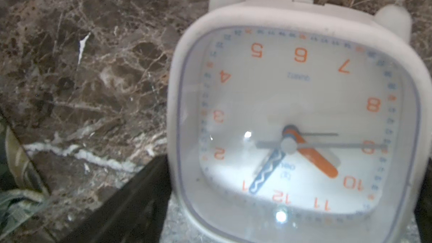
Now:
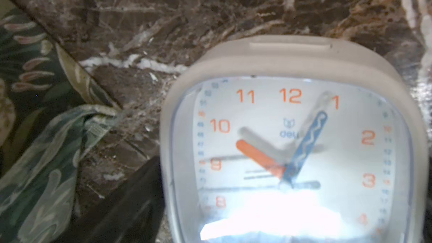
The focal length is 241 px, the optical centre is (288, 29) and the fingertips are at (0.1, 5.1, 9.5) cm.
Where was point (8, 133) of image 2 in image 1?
out of view
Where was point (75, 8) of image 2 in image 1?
[34, 99]
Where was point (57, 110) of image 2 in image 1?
out of view
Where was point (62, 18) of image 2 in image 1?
[20, 105]
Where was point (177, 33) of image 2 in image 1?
[115, 131]
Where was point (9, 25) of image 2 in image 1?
out of view
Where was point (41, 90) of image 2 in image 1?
out of view
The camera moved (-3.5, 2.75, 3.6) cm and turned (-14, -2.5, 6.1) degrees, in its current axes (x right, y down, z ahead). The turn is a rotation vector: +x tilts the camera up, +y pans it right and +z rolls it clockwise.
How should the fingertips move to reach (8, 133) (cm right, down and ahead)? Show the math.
In image 1: out of view, so can't triangulate
Depth by eye ≈ 10.8 cm
Right of the camera ≈ -12.6 cm
Down from the camera ≈ 4.4 cm
Offset = (right, down, depth) - fingertips = (-12.6, 4.4, 10.8) - (0.1, 5.1, 9.5) = (-12.7, -0.7, 1.3) cm
Would the fingertips close on that exact spot? no
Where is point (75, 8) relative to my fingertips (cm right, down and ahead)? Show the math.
In image 1: (34, 99)
Lens distortion: small, but non-square pixels can throw off triangulation
Depth by eye ≈ 12.1 cm
Right of the camera = (x - centre x) * depth / focal length = (75 - 288) * 12.1 / 241 = -10.7 cm
Down from the camera = (y - centre y) * depth / focal length = (8 - 29) * 12.1 / 241 = -1.1 cm
Offset = (right, down, depth) - fingertips = (-10.7, -1.1, 12.1) - (0.1, 5.1, 9.5) = (-10.8, -6.2, 2.6) cm
Would the fingertips close on that exact spot? no
